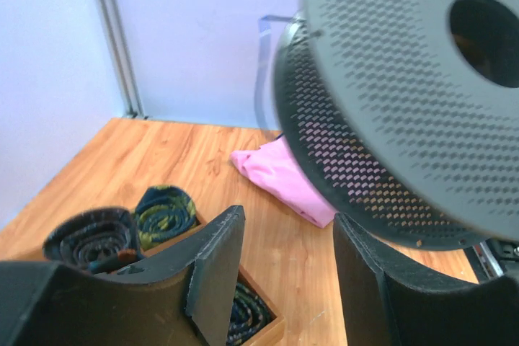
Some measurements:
Where should a robot be, left or right of the perforated dark grey spool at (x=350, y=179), to pull it away from the side edge of the picture it's nearest? Left.
Of right or left, which half of the picture lacks the perforated dark grey spool? Left.
